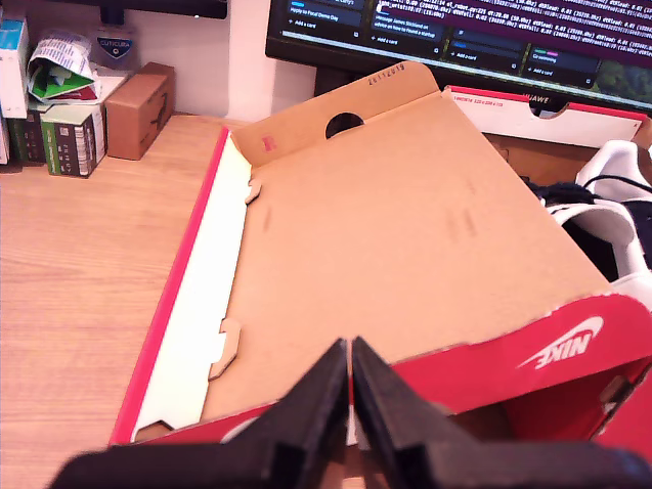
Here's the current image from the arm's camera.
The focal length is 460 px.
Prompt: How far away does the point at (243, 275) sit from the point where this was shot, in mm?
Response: 283 mm.

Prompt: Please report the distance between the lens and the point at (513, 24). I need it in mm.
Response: 433 mm.

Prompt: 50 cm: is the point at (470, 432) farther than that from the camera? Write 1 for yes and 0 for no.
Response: 0

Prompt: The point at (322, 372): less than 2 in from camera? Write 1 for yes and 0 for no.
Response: 0

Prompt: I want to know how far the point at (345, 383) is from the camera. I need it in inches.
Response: 4.3 in.

